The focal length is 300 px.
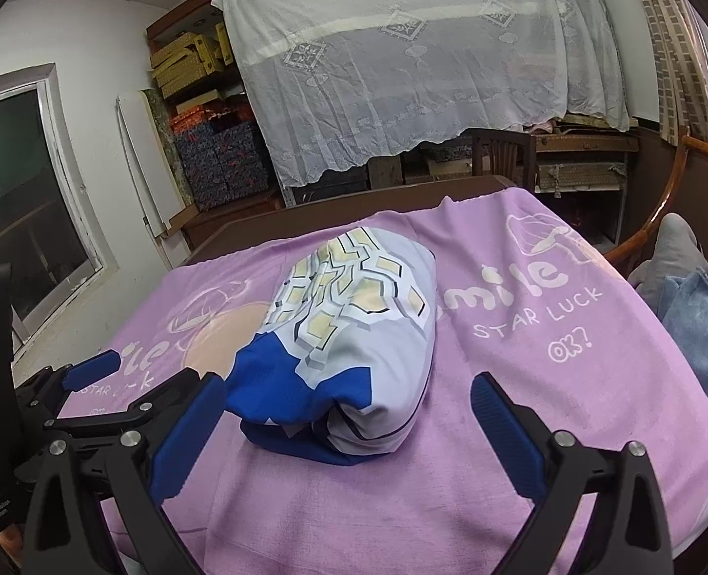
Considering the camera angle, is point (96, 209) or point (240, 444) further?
point (96, 209)

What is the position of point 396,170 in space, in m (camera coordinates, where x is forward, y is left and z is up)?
(1.347, -0.203, 0.560)

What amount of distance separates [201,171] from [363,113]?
0.999 m

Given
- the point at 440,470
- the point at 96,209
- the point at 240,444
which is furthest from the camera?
the point at 96,209

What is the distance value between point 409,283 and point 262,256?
15.56 inches

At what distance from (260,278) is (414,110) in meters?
1.042

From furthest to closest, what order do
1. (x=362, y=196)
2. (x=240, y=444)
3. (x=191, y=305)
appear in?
(x=362, y=196)
(x=191, y=305)
(x=240, y=444)

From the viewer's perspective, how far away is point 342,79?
1.032 m

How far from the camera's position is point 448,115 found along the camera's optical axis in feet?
3.596

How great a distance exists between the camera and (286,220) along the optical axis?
747 millimetres

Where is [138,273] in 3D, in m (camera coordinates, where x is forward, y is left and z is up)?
(1.220, 1.077, 0.077)

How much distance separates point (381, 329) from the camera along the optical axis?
207mm

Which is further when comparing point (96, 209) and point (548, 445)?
point (96, 209)

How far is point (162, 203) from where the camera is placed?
1.334 meters

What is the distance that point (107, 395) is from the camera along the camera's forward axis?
31.7 centimetres

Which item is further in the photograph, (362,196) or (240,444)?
(362,196)

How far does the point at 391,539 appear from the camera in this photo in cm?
14.5

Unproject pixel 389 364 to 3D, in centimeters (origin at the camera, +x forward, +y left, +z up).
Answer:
(18.1, -2.2, -4.7)

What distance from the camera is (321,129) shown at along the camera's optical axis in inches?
45.78

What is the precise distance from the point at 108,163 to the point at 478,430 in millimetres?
1687

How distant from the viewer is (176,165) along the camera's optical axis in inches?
56.52

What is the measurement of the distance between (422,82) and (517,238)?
0.992 meters

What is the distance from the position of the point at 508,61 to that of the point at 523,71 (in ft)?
0.265
